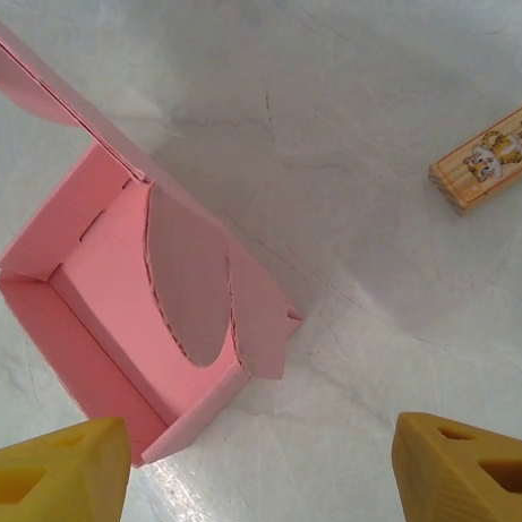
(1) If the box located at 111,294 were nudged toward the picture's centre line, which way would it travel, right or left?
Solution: right
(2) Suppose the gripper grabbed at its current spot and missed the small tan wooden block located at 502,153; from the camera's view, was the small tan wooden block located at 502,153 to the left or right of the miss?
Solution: right
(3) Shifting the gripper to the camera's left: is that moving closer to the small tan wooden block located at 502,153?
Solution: no
